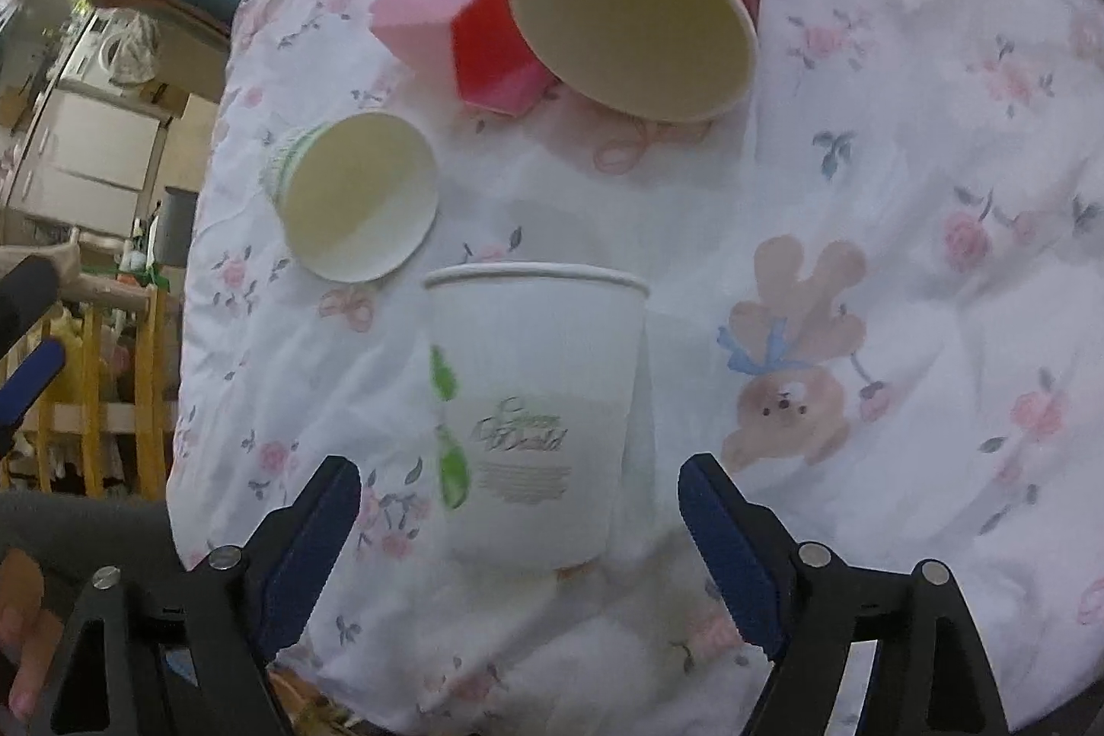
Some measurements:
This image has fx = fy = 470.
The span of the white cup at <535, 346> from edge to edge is five centimetres.
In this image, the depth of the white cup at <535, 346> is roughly twelve centimetres.
